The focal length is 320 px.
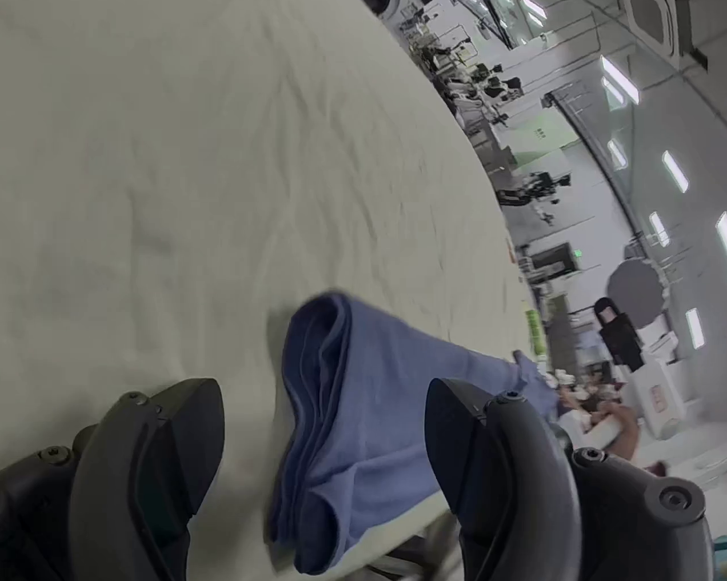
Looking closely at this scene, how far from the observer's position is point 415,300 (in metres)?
0.293

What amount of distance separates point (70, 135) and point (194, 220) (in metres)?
0.063

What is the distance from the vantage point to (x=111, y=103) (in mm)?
89

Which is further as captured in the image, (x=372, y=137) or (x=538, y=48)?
(x=538, y=48)

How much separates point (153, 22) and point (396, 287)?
0.840ft

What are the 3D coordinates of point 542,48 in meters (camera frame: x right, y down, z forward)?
(4.188, -5.059, 5.079)

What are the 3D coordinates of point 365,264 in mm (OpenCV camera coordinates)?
(2, -18, 231)

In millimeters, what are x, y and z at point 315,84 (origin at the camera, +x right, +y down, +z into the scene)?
(-40, -184, 249)

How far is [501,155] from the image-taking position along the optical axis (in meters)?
4.921

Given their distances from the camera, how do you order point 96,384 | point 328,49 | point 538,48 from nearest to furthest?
1. point 96,384
2. point 328,49
3. point 538,48

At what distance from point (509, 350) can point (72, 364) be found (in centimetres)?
71.2

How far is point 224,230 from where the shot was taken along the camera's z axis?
0.431ft

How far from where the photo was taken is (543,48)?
5.063 m

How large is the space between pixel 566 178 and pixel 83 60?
5244mm

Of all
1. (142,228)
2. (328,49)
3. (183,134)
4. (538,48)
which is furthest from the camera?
(538,48)

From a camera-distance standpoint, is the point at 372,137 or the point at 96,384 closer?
the point at 96,384

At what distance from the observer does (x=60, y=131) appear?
70 mm

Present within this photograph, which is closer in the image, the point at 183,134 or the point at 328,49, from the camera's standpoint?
the point at 183,134

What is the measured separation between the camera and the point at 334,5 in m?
0.418

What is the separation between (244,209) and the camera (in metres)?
0.145

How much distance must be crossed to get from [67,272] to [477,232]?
0.695m

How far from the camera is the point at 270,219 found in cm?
15.9

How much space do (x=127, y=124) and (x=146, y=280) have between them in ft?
0.222
